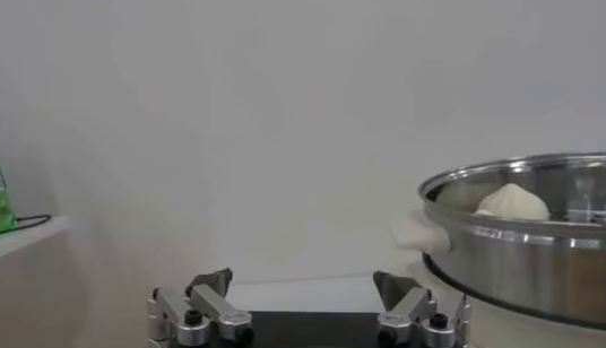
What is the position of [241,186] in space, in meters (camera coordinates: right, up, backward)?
(-0.120, -0.025, -0.717)

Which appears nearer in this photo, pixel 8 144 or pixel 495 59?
pixel 495 59

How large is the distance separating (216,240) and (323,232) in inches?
8.64

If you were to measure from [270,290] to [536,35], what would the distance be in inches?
24.43

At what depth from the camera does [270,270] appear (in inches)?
29.11

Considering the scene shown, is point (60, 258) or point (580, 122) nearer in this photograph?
point (580, 122)

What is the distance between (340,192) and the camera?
0.691 m

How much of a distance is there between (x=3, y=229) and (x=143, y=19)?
0.438 m

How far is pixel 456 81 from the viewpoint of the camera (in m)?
0.627

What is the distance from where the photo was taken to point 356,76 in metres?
0.649

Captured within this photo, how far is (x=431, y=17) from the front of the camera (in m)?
0.615

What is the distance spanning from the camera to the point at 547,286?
0.264m

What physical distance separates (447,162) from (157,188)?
55.4 cm

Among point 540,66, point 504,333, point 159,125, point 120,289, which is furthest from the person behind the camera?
point 120,289

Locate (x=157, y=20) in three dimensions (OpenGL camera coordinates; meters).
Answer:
(-0.268, 0.281, -0.681)

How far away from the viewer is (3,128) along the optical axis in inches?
30.33

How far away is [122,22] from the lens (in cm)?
69.1
